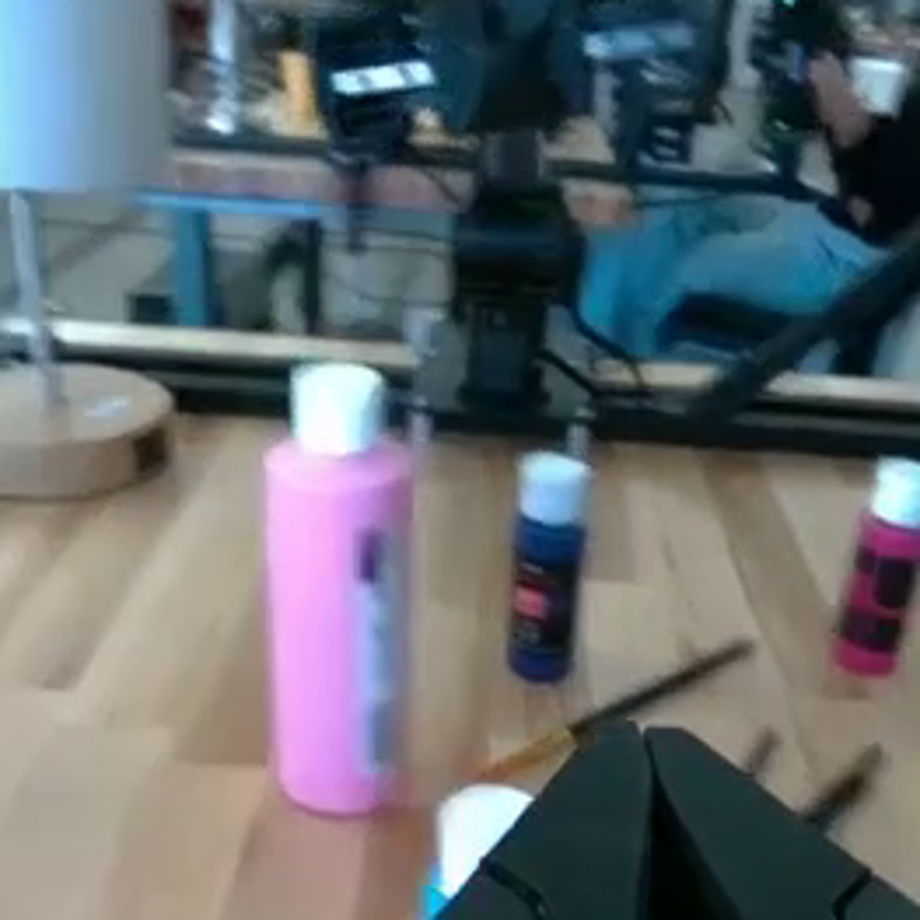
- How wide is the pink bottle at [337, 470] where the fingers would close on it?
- Somewhere near 4.6 cm.
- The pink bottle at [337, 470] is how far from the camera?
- About 36.3 cm from the camera.
